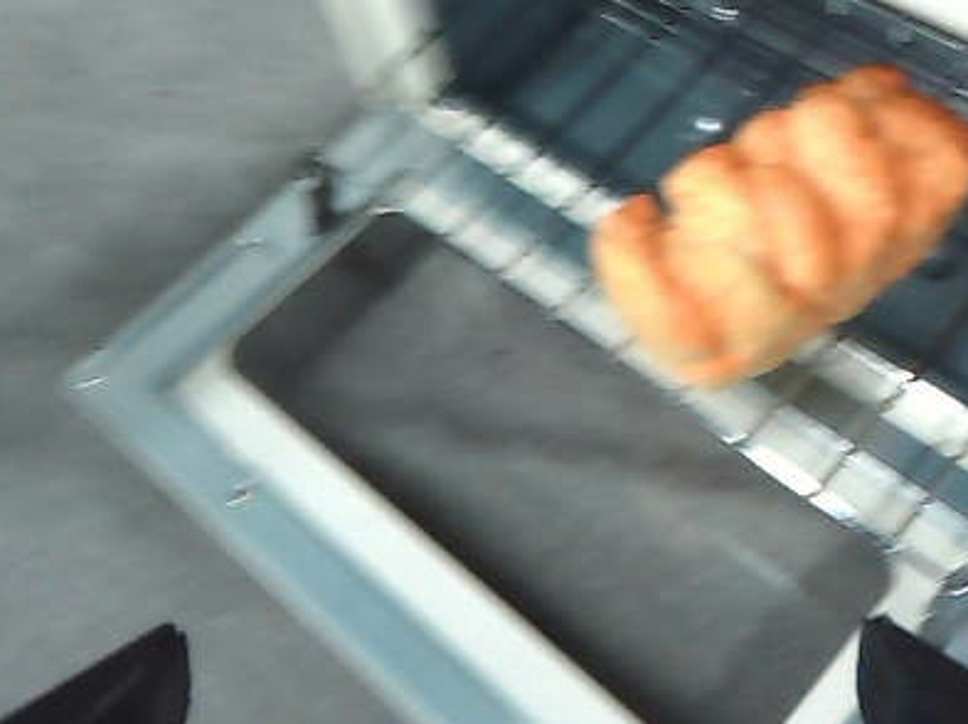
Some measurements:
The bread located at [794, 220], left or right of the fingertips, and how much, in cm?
Right: 6.9 cm
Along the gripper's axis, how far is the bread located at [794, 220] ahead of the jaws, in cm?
Around 17.8 cm
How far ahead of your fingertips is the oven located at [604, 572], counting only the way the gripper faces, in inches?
Around 8.7 in
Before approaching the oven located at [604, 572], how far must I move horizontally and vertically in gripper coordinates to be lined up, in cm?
Right: 2.7 cm; down: 12.0 cm
